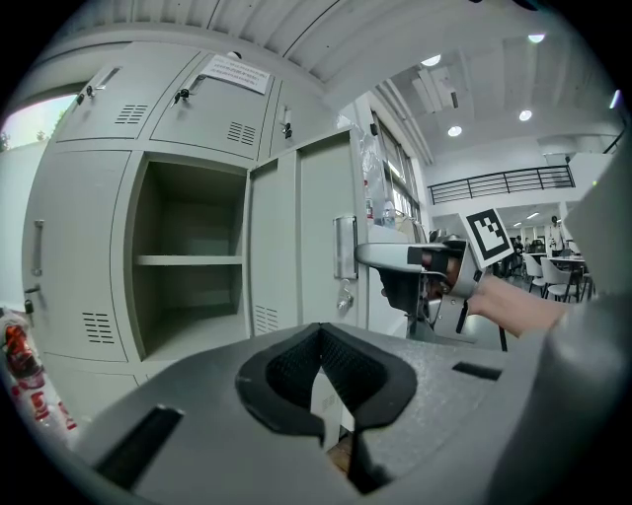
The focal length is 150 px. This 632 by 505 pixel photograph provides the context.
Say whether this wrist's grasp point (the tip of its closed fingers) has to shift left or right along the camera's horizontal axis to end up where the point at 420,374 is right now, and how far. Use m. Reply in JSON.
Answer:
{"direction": "right", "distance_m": 0.032}

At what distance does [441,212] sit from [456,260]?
6735 millimetres

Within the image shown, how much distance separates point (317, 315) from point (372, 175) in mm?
807

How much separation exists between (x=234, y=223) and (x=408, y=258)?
592mm

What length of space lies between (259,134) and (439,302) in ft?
1.702

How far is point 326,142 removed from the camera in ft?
0.739

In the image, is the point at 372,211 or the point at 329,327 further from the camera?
the point at 372,211

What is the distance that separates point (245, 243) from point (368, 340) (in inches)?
11.99

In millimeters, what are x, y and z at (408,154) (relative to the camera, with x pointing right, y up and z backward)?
(3393, 3650, -4487)

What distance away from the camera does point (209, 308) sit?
0.512 m

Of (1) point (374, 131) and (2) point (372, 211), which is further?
(1) point (374, 131)

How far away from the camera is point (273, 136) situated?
1.168 ft

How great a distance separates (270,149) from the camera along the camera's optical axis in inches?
13.80

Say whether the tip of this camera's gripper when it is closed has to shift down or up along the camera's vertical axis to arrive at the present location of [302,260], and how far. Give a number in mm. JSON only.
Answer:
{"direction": "up", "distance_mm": 38}

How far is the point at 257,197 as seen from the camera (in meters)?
0.318

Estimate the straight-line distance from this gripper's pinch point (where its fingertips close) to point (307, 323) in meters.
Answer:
0.152

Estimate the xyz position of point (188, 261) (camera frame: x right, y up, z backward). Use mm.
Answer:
(-244, -19, -230)

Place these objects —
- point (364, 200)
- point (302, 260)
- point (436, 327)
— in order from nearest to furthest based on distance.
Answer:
point (436, 327)
point (364, 200)
point (302, 260)

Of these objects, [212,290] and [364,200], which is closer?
[364,200]

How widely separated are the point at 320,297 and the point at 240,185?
1.302 ft

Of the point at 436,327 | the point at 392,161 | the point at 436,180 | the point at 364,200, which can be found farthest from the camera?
the point at 436,180

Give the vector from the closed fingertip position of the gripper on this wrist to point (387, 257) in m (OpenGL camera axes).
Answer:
(0.071, 0.046, -0.049)

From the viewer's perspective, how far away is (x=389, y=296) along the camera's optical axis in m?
0.200

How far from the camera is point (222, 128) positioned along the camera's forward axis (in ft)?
0.869

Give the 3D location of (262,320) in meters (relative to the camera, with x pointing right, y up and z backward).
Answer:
(-0.119, -0.148, -0.295)

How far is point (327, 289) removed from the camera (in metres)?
0.227

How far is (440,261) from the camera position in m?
0.137
